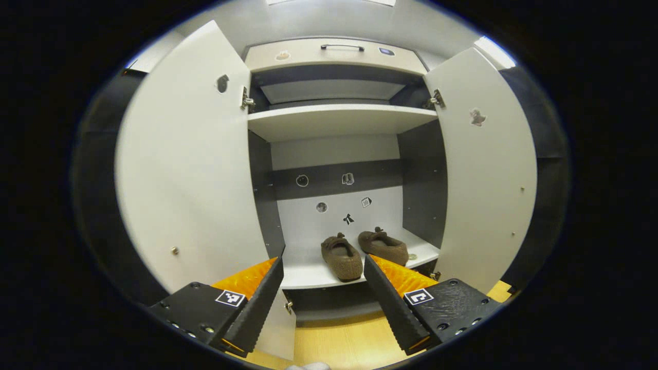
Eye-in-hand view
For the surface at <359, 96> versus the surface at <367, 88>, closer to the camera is the surface at <367, 88>.
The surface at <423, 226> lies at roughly 46.5 cm from the camera.
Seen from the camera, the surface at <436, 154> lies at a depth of 36.6 cm.
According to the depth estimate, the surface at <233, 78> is 19.3 cm from the camera.
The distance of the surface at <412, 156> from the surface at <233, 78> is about 55.3 cm.
